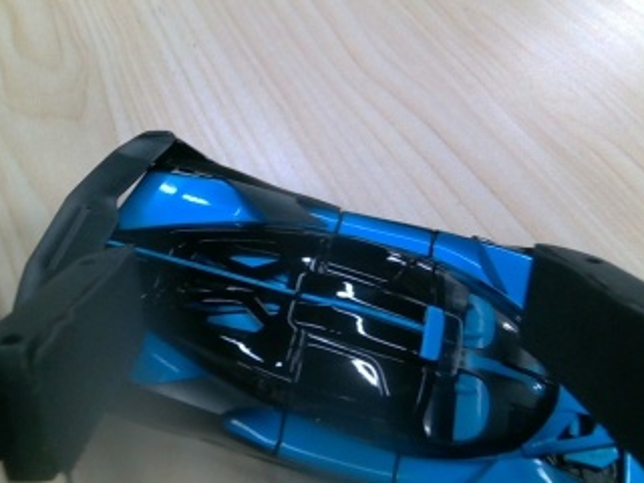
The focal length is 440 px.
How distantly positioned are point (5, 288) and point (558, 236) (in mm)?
173

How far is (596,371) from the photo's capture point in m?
0.075

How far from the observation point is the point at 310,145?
15.6 centimetres

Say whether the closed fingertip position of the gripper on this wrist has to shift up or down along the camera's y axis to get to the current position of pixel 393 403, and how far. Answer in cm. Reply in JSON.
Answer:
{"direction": "down", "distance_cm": 2.6}

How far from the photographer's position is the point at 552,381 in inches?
3.97

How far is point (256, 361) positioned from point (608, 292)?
64mm

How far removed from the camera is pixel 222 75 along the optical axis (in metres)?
0.169

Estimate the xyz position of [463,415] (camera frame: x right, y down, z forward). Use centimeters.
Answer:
(3.0, 3.7, 9.5)

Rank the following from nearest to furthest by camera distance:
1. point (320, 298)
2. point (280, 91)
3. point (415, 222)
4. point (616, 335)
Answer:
1. point (616, 335)
2. point (320, 298)
3. point (415, 222)
4. point (280, 91)

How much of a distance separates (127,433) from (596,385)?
0.105m

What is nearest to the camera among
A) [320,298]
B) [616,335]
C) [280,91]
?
[616,335]

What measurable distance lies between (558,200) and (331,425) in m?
0.114

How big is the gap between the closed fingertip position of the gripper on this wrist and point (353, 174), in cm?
5.0

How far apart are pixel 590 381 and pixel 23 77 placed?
0.666ft

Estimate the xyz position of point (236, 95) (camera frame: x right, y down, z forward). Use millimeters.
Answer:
(-33, -56, 165)

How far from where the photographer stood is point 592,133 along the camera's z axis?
6.66 inches

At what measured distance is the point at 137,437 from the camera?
0.109m

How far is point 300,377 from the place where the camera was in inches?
3.51

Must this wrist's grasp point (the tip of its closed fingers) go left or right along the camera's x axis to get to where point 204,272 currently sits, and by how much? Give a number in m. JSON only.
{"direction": "left", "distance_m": 0.028}

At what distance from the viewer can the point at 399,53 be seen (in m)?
0.182

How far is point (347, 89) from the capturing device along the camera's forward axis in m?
0.170

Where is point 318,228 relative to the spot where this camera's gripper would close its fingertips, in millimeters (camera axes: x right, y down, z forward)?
(-2, -10, -5)

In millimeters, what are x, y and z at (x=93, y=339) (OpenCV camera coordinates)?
(-36, 15, 66)

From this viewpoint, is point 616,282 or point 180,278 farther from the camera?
point 180,278

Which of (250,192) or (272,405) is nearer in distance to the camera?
(272,405)

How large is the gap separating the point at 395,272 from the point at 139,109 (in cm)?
11.7

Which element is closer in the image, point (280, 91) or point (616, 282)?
point (616, 282)
